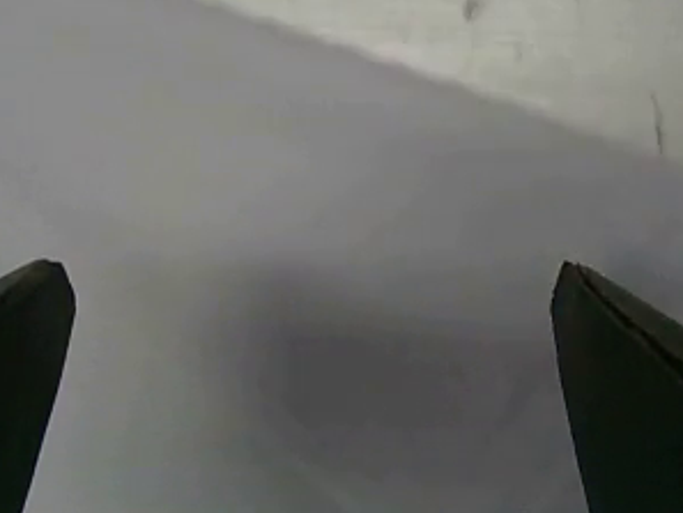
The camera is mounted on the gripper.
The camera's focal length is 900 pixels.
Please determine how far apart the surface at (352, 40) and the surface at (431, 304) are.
63 mm

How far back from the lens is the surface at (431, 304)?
208 mm

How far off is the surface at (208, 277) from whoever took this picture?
216 mm

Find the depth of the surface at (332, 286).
212 mm

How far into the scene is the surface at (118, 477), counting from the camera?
228 mm

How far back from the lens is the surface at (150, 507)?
227 mm

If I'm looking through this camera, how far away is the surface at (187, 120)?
211 mm

